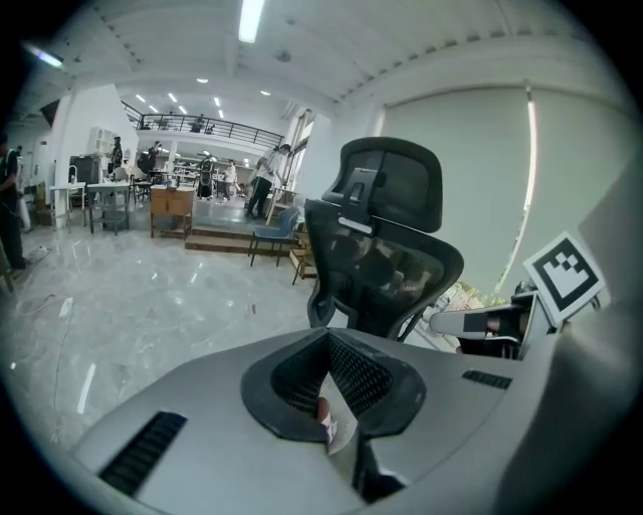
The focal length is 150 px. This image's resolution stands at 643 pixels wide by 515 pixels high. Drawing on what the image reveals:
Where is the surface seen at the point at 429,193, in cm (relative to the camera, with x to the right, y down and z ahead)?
(23.1, -13.9, 28.2)

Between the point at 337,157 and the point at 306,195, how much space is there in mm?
1039

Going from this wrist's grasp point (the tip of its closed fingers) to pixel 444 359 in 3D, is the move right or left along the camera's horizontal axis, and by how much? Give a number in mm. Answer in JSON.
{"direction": "right", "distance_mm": 52}

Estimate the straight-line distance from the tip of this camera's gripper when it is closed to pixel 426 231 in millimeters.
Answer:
290

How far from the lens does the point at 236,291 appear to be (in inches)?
50.69

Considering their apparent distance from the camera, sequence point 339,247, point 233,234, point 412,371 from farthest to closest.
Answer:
1. point 233,234
2. point 339,247
3. point 412,371

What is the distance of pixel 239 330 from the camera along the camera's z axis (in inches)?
36.70

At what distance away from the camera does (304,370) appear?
0.08 meters

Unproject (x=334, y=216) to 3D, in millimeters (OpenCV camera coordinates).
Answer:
(25, -110, 409)

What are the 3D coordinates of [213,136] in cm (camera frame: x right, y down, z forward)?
(-322.3, -349.0, 310.6)

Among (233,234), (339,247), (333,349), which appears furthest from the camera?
(233,234)

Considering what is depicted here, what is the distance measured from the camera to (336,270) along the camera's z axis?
0.61m

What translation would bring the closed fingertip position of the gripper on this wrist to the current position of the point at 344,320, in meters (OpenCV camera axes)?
(0.067, 0.195, 0.452)

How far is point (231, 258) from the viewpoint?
5.875 feet

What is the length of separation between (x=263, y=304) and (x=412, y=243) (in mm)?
1284

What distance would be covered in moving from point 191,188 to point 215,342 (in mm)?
2180

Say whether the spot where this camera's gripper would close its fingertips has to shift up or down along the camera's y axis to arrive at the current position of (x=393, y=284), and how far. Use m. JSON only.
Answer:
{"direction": "down", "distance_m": 0.032}

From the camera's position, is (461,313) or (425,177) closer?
(461,313)

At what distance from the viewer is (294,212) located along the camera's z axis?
183.5 cm

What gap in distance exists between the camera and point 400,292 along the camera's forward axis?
17.04 inches

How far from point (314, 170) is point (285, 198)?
82.1 centimetres

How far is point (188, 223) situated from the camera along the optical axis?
1823mm

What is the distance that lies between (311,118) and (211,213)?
177.03 inches

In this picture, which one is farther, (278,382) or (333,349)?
(333,349)

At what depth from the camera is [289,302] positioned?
1.38 metres

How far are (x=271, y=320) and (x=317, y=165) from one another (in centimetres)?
271.0

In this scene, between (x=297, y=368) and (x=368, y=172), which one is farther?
(x=368, y=172)
